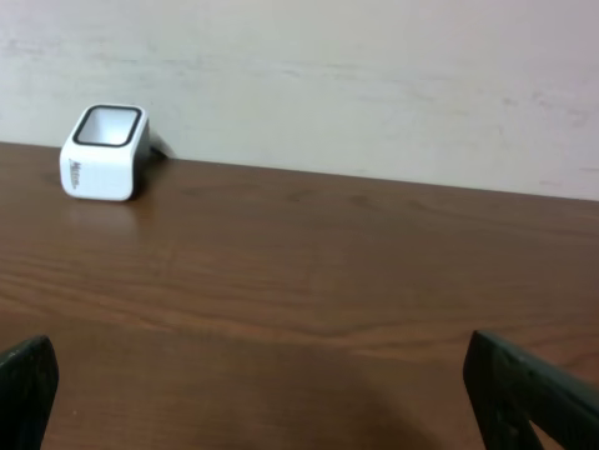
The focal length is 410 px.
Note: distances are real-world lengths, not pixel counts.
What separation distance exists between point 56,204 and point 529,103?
61.9 centimetres

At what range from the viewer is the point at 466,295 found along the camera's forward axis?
15.81 inches

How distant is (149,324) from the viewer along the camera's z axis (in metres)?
0.313

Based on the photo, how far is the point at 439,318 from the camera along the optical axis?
1.212 feet

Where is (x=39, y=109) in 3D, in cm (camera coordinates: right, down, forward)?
(-39.1, -17.4, 56.7)

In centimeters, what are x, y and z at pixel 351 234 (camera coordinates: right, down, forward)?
(5.8, 1.1, 47.3)

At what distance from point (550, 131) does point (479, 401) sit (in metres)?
0.603

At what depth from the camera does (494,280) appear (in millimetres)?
431

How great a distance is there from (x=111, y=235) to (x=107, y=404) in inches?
8.08

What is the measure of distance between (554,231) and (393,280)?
26.6cm

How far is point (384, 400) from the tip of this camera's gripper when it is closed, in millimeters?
222

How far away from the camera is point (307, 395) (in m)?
0.279

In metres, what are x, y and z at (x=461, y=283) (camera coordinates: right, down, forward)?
(0.158, 0.057, 0.419)

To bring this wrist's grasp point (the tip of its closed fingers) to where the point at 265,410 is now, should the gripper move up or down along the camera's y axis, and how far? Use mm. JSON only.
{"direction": "down", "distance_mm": 87}

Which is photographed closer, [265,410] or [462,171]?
[265,410]

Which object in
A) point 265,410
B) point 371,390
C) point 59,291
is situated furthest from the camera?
point 59,291

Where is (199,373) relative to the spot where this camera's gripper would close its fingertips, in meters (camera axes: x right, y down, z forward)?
(-0.061, 0.071, 0.187)

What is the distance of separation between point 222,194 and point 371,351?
0.933ft

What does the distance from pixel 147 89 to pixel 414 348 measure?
47.7cm

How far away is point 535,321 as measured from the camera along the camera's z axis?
383 mm

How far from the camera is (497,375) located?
0.089m

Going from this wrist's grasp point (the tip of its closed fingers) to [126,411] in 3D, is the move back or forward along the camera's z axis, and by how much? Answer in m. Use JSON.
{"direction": "forward", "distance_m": 0.153}

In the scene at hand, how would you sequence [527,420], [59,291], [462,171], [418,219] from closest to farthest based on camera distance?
[527,420], [59,291], [418,219], [462,171]

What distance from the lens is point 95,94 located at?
1.828 feet

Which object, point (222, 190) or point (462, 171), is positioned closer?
point (222, 190)

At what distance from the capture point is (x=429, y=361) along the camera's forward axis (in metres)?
0.324
